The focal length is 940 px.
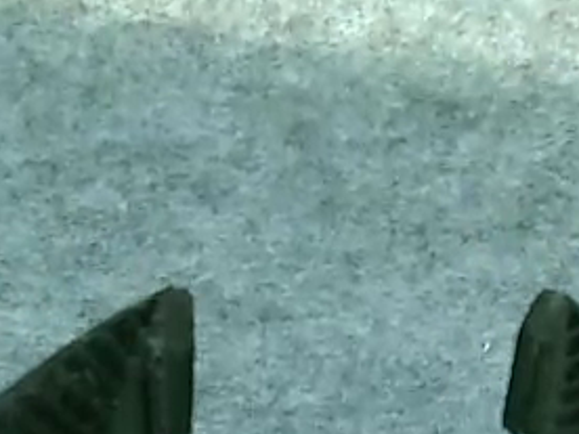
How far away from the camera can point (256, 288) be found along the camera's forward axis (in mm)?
207

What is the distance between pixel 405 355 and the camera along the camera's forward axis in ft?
0.70

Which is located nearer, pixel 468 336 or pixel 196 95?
pixel 196 95

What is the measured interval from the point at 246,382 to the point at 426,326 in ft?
0.14

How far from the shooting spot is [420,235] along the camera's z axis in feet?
0.67

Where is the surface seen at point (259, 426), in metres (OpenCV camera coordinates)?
(-0.007, 0.047, 0.219)

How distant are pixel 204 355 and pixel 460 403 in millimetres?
59

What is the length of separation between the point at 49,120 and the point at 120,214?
2.5 cm

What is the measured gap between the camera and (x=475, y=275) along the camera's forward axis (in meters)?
0.21

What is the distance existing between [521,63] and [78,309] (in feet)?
0.35

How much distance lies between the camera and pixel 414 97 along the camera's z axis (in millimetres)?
193

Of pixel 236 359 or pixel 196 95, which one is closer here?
pixel 196 95

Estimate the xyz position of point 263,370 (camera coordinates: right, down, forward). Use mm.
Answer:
(-6, 34, 214)

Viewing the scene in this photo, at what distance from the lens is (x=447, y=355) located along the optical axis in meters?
0.21

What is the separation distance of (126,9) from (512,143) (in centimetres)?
8.4

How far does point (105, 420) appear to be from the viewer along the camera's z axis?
10.4 cm

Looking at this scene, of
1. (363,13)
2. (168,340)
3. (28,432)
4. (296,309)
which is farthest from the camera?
(296,309)

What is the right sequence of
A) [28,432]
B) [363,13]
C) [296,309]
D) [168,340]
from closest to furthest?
[28,432], [168,340], [363,13], [296,309]

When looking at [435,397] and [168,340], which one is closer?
[168,340]

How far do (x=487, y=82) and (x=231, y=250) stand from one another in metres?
0.06

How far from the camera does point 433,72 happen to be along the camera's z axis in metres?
0.19

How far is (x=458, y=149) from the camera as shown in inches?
7.78

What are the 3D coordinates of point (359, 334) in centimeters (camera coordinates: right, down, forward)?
(1.5, 2.6, 21.2)
